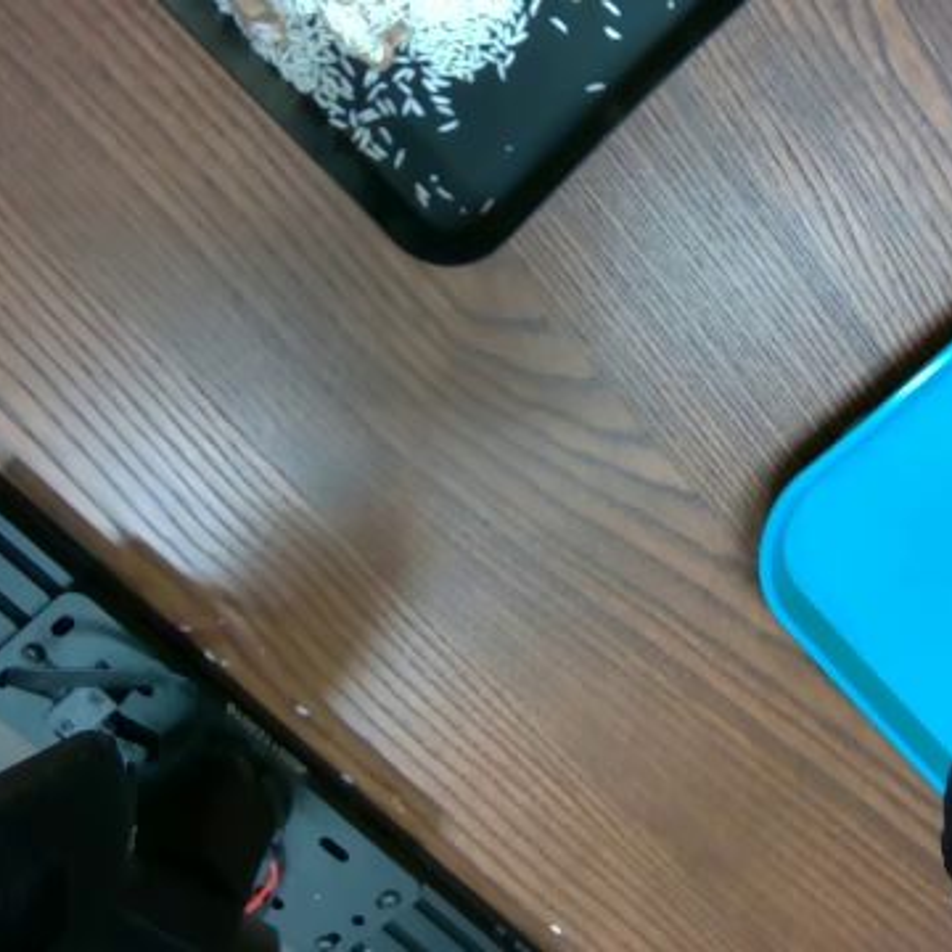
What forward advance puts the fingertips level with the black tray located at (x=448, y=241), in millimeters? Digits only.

253

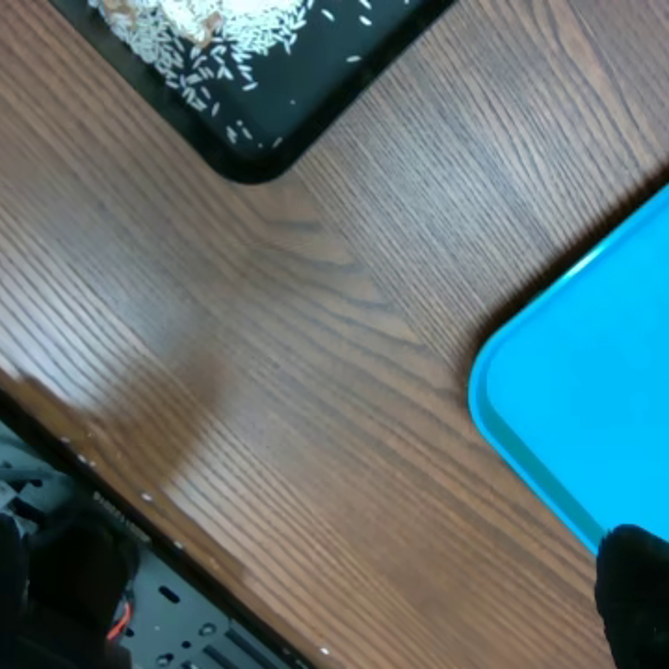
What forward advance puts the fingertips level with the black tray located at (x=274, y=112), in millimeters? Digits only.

255

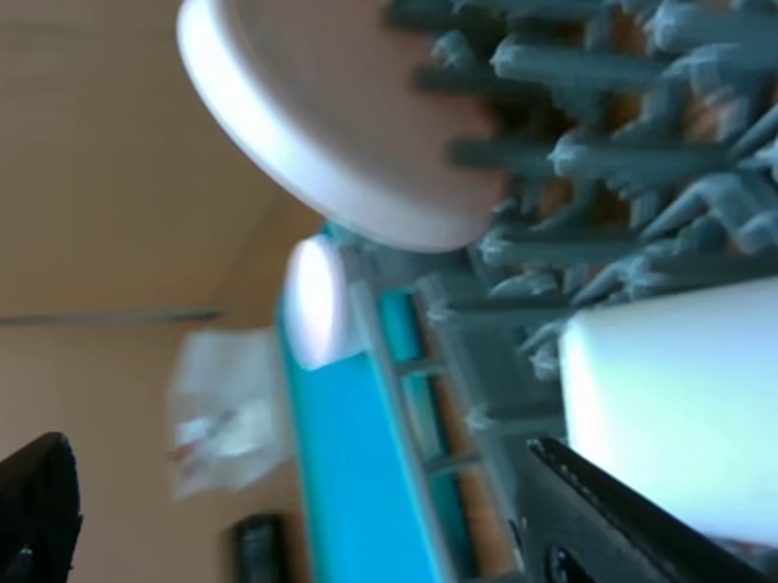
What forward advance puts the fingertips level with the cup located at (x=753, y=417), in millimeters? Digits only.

47

